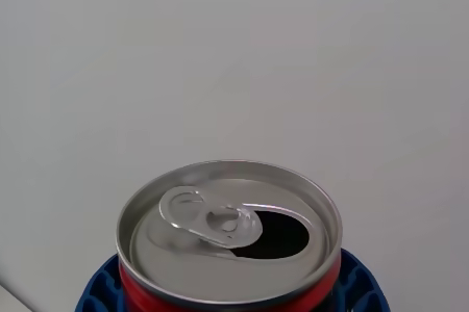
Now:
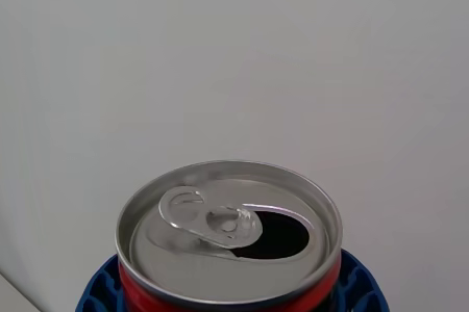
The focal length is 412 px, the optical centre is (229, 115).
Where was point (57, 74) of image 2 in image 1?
[23, 57]
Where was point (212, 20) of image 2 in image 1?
[166, 7]
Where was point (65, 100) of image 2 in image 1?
[31, 83]
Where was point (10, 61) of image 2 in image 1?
out of view
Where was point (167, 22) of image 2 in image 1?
[126, 8]
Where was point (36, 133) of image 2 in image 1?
[4, 116]
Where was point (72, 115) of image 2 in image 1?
[38, 98]
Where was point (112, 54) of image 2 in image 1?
[75, 38]
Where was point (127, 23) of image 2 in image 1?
[89, 9]
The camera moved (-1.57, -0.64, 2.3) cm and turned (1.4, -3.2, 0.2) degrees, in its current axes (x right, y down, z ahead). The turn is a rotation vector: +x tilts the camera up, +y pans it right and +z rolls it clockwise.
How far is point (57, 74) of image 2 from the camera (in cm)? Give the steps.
In image 1: (23, 57)
Lens distortion: small
Without the rotation = (23, 57) rotated by (-1.4, 3.2, -0.2) degrees = (51, 69)
Parallax in x = 51 − 57 = -6 px, too small to triangulate
Depth by eye ≈ 36.5 cm
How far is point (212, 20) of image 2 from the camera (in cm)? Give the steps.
In image 1: (166, 7)
Lens distortion: small
Without the rotation = (166, 7) rotated by (-1.4, 3.2, -0.2) degrees = (189, 19)
Parallax in x = 189 − 212 = -23 px
Pixels from centre = 189 − 229 = -40 px
Depth = (focal length × move right − pixels from centre × move ahead) ÷ parallax = (412 × (-1.57) − (-40) × 2.3) ÷ (-23) = (-646.84 − (-92)) ÷ (-23) = -554.84 ÷ (-23) = 24.1 cm
